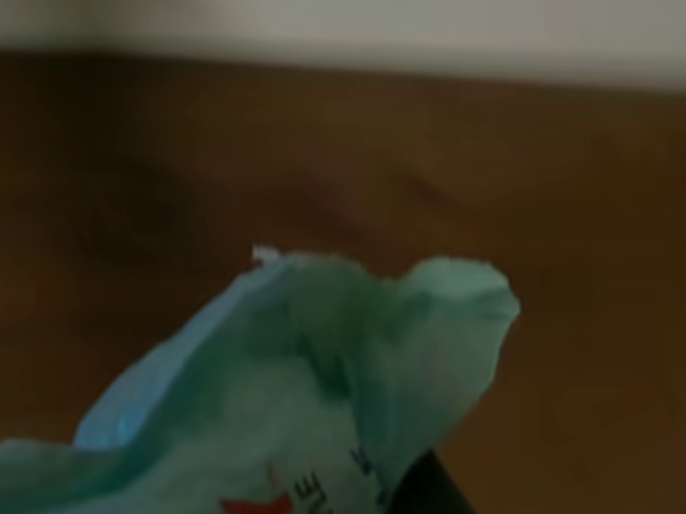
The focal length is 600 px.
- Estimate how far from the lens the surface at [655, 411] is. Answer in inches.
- 16.8 in
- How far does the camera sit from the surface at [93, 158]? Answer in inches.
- 10.3 in
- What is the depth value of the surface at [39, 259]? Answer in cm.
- 24.2 cm
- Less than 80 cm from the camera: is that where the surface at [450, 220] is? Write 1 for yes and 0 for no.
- 1
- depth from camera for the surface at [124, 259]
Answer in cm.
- 26.1 cm
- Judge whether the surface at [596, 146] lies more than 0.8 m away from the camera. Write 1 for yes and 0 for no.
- 0
